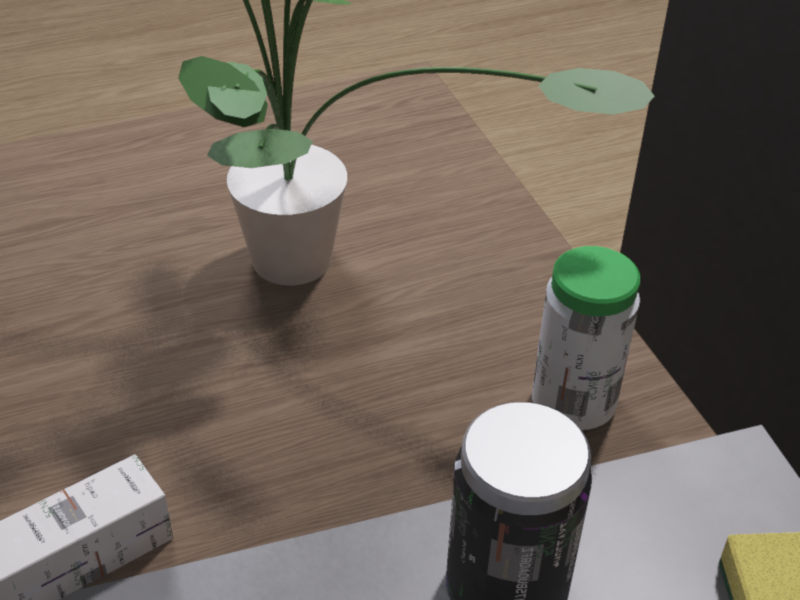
Query: Tell me the distance from the viewpoint to the surface at 582,443. I need it in m. Roughly is fine.
Result: 0.62
Query: How far apart are the jar near 518,505 and the surface at 531,556 in real space, point to point? I need it in m. Roughly is fine.
Result: 0.04
Query: What distance is the jar near 518,505 from the camera at? I need it in m. Roughly is fine.
Result: 0.60
Query: I want the one farther from the camera, the surface at 776,230 or the surface at 531,556.
Result: surface at 776,230
Query: Does the surface at 114,348 fall at a range of less than 0.7 metres from the camera?
Result: no
Query: What is the distance between the camera and the surface at 550,589? I need it in m. Roughly is fine.
Result: 0.65
